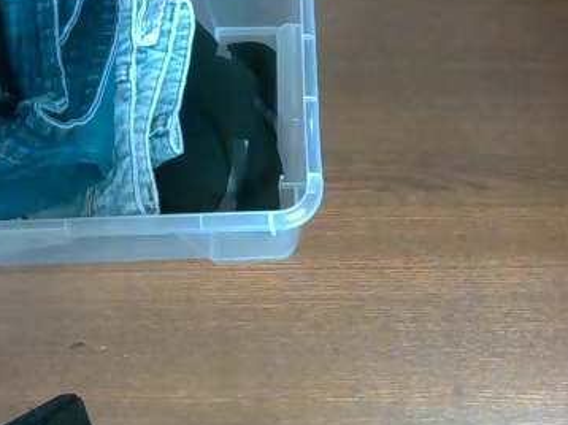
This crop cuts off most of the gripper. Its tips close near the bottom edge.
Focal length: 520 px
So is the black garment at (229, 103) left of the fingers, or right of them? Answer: left
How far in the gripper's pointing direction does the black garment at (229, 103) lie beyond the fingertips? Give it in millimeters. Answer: 325
